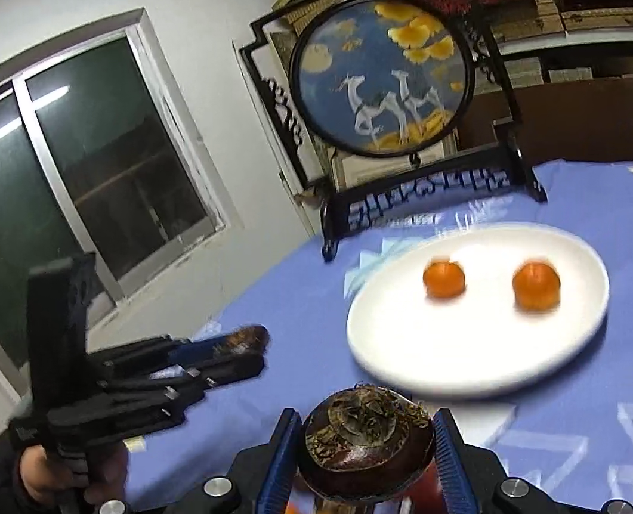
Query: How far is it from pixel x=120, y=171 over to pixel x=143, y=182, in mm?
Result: Roughly 118 millimeters in a straight line.
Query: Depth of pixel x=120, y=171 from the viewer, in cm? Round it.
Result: 133 centimeters.
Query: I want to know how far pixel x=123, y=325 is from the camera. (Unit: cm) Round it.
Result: I'd say 123 centimeters.
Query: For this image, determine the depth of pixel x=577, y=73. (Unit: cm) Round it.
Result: Roughly 91 centimeters from the viewpoint.
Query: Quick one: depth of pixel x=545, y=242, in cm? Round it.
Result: Somewhere near 35 centimeters.
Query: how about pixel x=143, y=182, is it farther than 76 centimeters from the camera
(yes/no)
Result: Yes.
